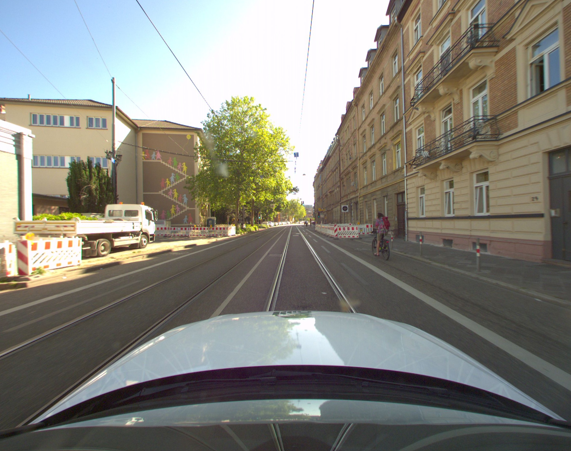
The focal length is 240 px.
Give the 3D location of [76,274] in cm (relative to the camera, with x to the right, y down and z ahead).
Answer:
(-663, 154, 768)

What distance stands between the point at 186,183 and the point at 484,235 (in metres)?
28.3

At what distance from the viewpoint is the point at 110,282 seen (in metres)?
6.41

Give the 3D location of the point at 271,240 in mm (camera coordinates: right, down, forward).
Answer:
(-1115, 1150, 19353)

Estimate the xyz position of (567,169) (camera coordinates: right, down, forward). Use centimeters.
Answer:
(866, -171, 715)

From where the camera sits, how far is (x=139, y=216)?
47.0 feet

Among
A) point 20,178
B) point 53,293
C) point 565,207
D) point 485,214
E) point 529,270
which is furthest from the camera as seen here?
point 20,178

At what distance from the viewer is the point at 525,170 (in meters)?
7.63

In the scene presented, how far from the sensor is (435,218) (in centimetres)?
1257

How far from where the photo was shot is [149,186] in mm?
31325

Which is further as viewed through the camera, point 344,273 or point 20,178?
point 20,178

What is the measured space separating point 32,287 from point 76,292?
6.09 feet

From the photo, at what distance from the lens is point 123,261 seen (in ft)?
32.3

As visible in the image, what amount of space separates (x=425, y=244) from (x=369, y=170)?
1202 centimetres

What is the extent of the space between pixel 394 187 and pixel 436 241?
6317mm

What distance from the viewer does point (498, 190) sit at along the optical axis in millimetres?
8631

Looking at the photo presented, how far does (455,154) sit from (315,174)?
228 ft

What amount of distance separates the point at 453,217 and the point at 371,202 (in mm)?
12138

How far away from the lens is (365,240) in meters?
16.9

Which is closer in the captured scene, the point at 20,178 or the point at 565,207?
the point at 565,207

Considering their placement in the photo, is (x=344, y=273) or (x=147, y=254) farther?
(x=147, y=254)

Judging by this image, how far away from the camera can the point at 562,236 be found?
6853 millimetres

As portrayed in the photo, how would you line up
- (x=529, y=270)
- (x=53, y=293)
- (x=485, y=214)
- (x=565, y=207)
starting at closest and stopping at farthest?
(x=53, y=293) → (x=529, y=270) → (x=565, y=207) → (x=485, y=214)
